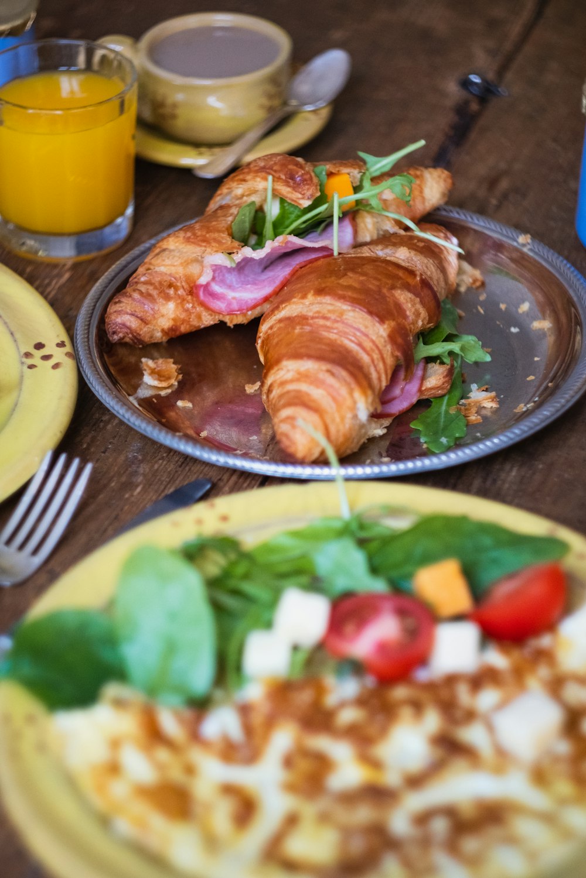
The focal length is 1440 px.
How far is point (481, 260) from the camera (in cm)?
76.8
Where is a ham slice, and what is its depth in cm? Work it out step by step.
Pixel: (265, 270)
Opposite edges: (200, 299), (352, 227)
Apparent size = √((352 - 200)² + (299 - 227)²) = 168 px
Physical size ≈ 8.4 cm
Distance = focal length · physical size / apparent size = 1440 · 8.4 / 168 = 72.0 cm
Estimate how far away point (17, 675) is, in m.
0.512
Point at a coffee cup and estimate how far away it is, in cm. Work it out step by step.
Pixel: (208, 74)
Opposite edges: (140, 77), (289, 68)
Apparent size = √((289 - 140)² + (77 - 68)²) = 149 px
Physical size ≈ 8.7 cm
Distance = focal length · physical size / apparent size = 1440 · 8.7 / 149 = 84.1 cm
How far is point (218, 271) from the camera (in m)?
0.715
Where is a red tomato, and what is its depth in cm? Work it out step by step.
Pixel: (381, 633)
Opposite edges: (329, 624), (432, 641)
Apparent size = √((432 - 329)² + (641 - 624)²) = 104 px
Physical size ≈ 3.8 cm
Distance = focal length · physical size / apparent size = 1440 · 3.8 / 104 = 52.6 cm
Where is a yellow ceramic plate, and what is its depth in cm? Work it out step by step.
Pixel: (203, 154)
Opposite edges: (136, 153), (326, 123)
Apparent size = √((326 - 136)² + (153 - 123)²) = 192 px
Physical size ≈ 11.2 cm
Distance = focal length · physical size / apparent size = 1440 · 11.2 / 192 = 84.0 cm
